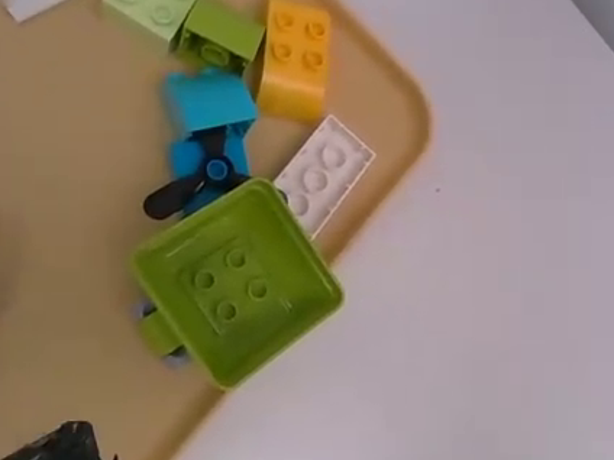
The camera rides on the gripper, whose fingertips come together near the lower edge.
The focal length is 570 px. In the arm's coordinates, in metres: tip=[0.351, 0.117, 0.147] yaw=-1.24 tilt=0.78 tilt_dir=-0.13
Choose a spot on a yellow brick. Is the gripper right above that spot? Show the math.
Yellow brick: at (294, 57)
Going straight down, the gripper lands at: (218, 410)
Offset right in the picture ≈ 0.026 m
Offset up in the picture ≈ 0.167 m
Picture right, in the arm's axes = (cos(yaw), sin(yaw)) = (cos(-1.24), sin(-1.24)) = (0.325, -0.946)
Picture up, in the arm's axes = (-sin(yaw), cos(yaw)) = (0.946, 0.325)
Move = offset right × picture right + offset up × picture up = 0.026 × (0.325, -0.946) + 0.167 × (0.946, 0.325) = (0.166, 0.030) m
Target = tip + move = (0.351, 0.117) + (0.166, 0.030) = (0.517, 0.147) m
Length of the move = √(0.166² + 0.030²) = 0.169 m
Lined up (within 0.02 m)? 0.169 ≥ 0.02, so no
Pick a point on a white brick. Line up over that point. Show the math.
White brick: at (326, 175)
Going straight down, the gripper lands at: (218, 410)
Offset right in the picture ≈ 0.047 m
Offset up in the picture ≈ 0.112 m
Picture right, in the arm's axes = (cos(yaw), sin(yaw)) = (cos(-1.24), sin(-1.24)) = (0.325, -0.946)
Picture up, in the arm's axes = (-sin(yaw), cos(yaw)) = (0.946, 0.325)
Move = offset right × picture right + offset up × picture up = 0.047 × (0.325, -0.946) + 0.112 × (0.946, 0.325) = (0.121, -0.008) m
Target = tip + move = (0.351, 0.117) + (0.121, -0.008) = (0.472, 0.109) m
Length of the move = √(0.121² + (-0.008)²) = 0.121 m
Lined up before moving (within 0.02 m)? 0.121 ≥ 0.02, so no
